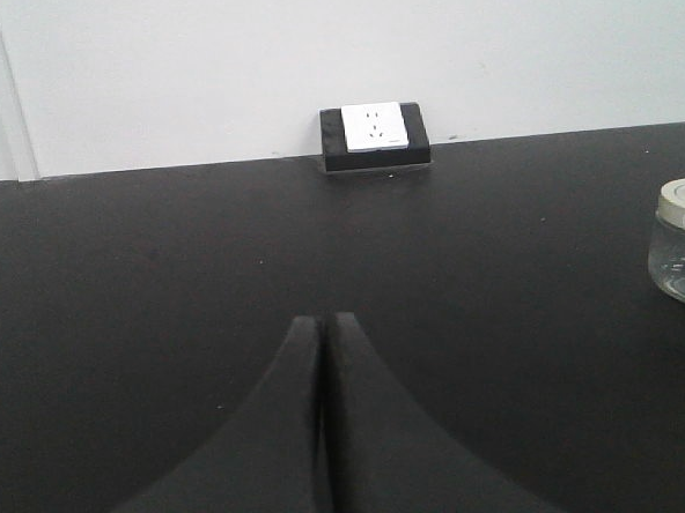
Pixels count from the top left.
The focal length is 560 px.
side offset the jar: Right 25.7 cm.
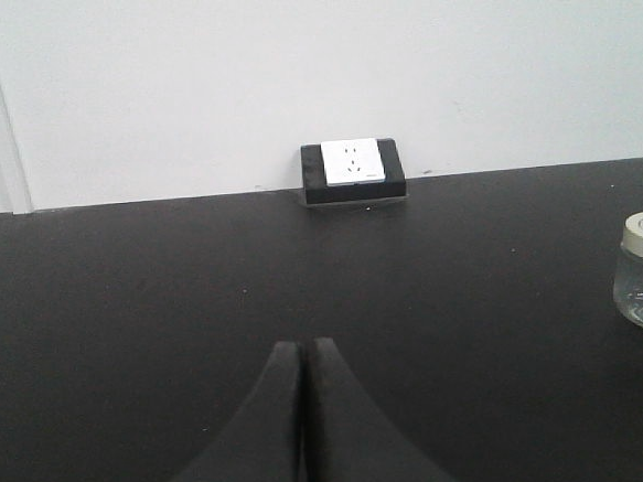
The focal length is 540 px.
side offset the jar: Right 25.7 cm.
